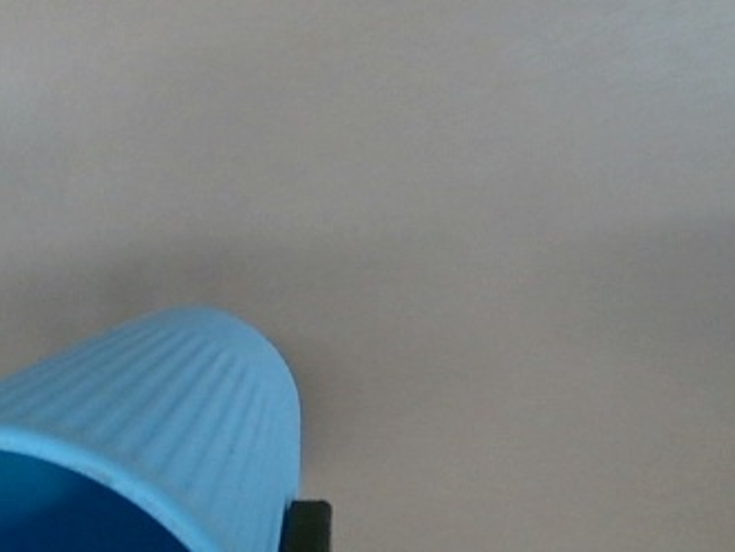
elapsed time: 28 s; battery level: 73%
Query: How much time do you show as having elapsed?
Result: The elapsed time is 28 seconds.
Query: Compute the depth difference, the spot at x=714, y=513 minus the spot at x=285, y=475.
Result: 28.4 cm
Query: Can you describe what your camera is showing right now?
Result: A light blue, ribbed cup with a darker blue inside is at the lower left, partly cut off by the edge of the picture. A small black piece, perhaps part of a gripper, is next to it at the bottom. The rest of the view is a plain, greyish surface with soft shadows.
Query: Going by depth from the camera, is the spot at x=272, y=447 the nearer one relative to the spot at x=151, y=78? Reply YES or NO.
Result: YES
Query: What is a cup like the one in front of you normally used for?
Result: Holding drinks
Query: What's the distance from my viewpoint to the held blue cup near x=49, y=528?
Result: 19.1 cm
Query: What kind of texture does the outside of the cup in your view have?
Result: The outside of the cup has raised ridges running along its length.
